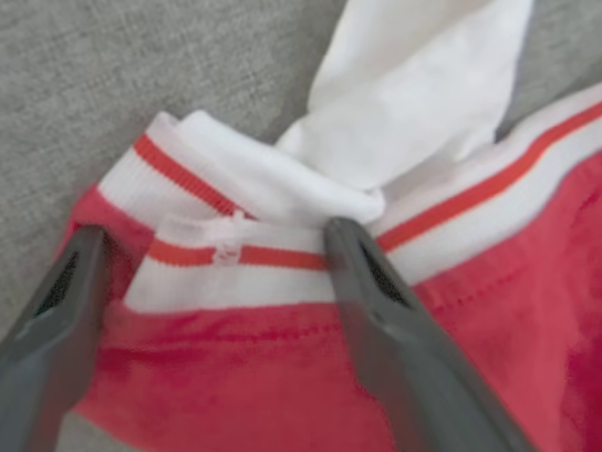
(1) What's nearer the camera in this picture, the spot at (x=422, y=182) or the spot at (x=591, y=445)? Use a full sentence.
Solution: Of the spot at (x=422, y=182) and the spot at (x=591, y=445), the lower depth value goes to the spot at (x=422, y=182).
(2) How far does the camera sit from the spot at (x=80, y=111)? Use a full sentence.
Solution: Relative to the camera, the spot at (x=80, y=111) sits at a depth of 9.1 centimeters.
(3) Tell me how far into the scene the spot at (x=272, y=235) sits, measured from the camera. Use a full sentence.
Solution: The range from the camera to the spot at (x=272, y=235) is 10.3 centimeters.
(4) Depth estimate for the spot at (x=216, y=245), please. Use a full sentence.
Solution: The spot at (x=216, y=245) lies at roughly 10.0 centimeters from the camera.
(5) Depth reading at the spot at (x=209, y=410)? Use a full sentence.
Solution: The range from the camera to the spot at (x=209, y=410) is 10.4 centimeters.
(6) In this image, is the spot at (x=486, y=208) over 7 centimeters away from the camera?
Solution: yes
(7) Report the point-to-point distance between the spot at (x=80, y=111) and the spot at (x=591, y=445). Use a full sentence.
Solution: The spot at (x=591, y=445) lies at a distance from the spot at (x=80, y=111) of about 13.1 centimeters.
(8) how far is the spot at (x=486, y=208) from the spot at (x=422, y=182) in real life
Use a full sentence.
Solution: A string stretched from the spot at (x=422, y=182) to the spot at (x=486, y=208) would measure 1.3 centimeters.
